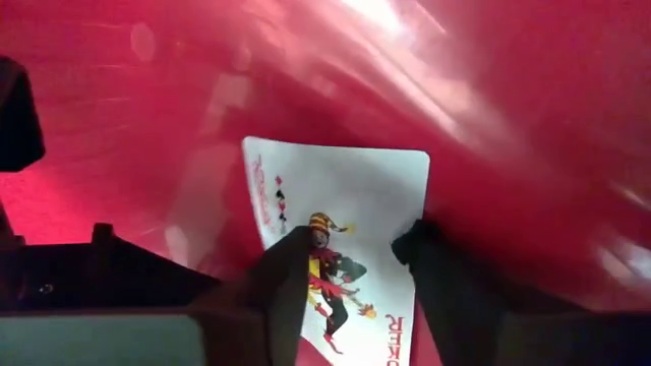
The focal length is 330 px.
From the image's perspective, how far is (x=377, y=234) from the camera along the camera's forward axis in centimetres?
10.9

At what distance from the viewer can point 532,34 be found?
0.072 meters

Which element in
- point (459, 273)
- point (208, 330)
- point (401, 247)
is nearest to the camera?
point (208, 330)

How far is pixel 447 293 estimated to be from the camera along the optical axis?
81 millimetres

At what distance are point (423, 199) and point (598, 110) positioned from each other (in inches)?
1.79

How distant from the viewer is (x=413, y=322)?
116 mm

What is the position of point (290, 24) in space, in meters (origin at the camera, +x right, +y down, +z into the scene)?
(-0.012, -0.047, 0.096)

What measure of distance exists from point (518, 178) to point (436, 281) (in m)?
0.034

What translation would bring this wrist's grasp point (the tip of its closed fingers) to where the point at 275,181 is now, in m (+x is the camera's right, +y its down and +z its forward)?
(-0.031, -0.019, 0.011)

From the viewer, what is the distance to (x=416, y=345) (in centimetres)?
12.0

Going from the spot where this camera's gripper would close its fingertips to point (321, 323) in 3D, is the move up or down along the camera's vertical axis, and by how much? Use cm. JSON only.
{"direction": "down", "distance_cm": 4.0}

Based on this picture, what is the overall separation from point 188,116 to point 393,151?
0.083 metres

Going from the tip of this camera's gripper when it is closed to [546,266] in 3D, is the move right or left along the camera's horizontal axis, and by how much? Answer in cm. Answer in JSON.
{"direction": "right", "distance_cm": 4.8}

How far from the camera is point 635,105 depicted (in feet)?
0.224

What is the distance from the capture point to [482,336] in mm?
66

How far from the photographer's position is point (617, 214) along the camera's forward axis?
7.7 centimetres

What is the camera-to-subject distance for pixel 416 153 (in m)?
0.093

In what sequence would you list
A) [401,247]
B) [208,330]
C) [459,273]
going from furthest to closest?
[401,247]
[459,273]
[208,330]

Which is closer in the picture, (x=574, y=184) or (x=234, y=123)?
(x=574, y=184)

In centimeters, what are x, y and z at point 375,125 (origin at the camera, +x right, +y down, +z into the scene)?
(1.3, -1.7, 9.6)

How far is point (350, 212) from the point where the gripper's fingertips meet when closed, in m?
0.010

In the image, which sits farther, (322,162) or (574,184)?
(322,162)

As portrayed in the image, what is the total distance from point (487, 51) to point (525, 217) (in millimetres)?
43

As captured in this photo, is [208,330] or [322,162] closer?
[208,330]

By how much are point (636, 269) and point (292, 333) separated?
0.281 ft

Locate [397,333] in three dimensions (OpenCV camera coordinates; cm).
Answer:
(2.4, 5.5, 12.1)

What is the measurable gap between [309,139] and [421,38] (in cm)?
4.5
